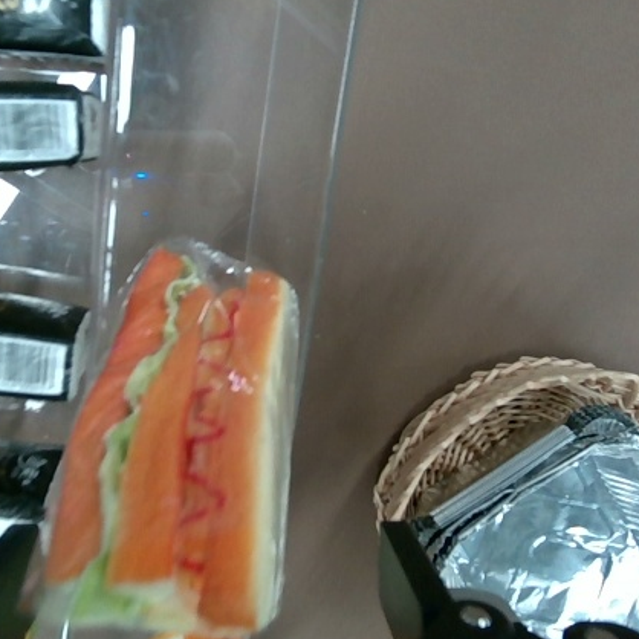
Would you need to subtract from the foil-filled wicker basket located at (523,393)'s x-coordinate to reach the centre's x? Yes
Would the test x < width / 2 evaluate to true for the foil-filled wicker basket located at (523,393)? No
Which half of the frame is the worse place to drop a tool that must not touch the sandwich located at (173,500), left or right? Left
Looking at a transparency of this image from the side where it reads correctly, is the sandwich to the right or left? Left
